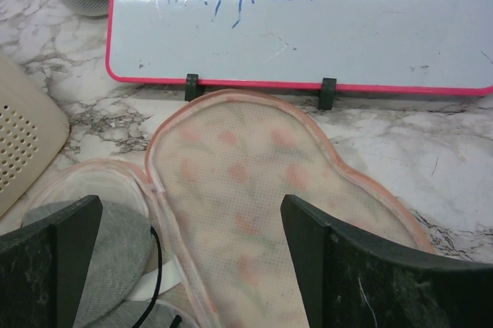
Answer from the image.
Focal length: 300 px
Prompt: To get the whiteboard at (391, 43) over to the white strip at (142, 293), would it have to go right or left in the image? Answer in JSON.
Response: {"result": "left"}

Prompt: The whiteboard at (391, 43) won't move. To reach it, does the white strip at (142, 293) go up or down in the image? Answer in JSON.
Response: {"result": "up"}

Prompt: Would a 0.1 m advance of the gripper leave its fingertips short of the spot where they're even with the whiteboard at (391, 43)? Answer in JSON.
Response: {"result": true}

